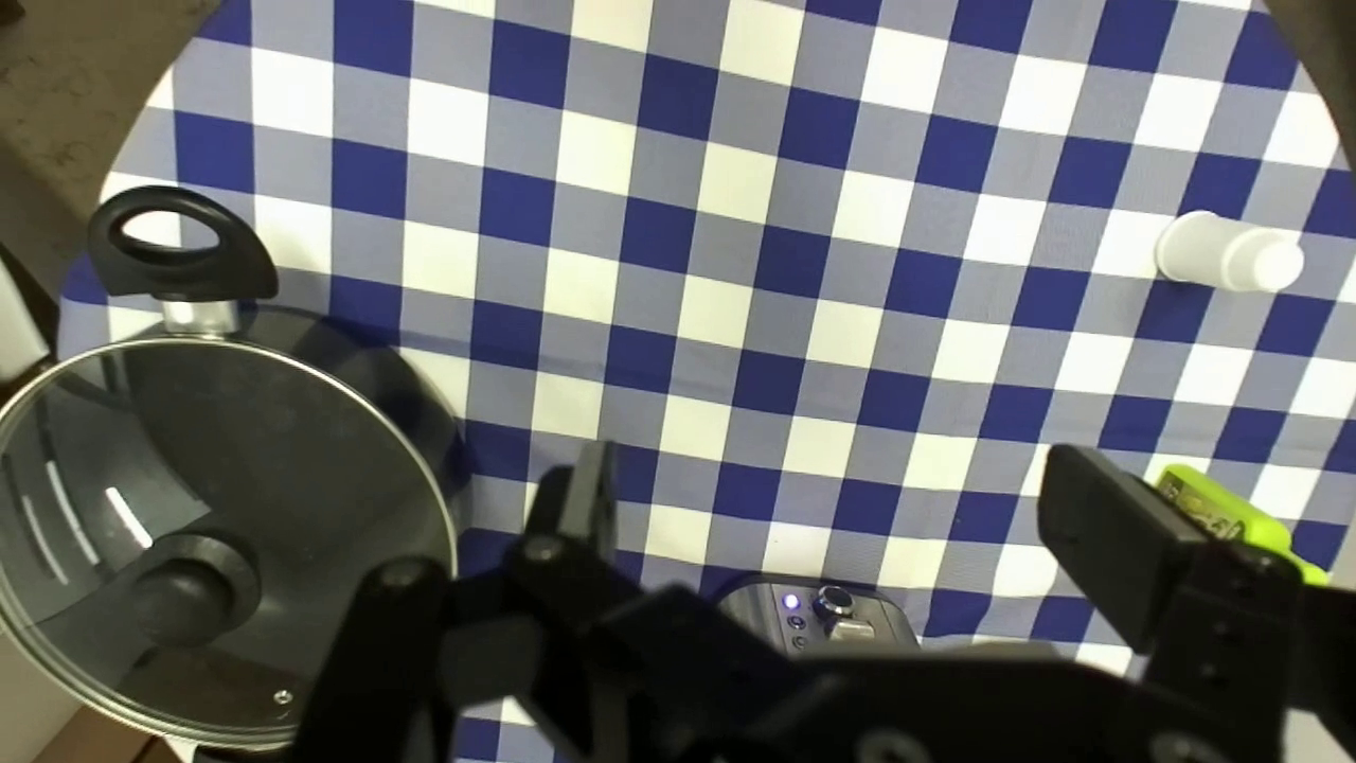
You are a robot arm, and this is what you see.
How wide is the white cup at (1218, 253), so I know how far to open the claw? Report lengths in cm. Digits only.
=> 4.0
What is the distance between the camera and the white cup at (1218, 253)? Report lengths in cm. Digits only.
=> 45.6
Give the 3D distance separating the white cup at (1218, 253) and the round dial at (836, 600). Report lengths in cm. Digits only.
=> 31.1
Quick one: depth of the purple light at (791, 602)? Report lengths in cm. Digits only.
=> 52.3
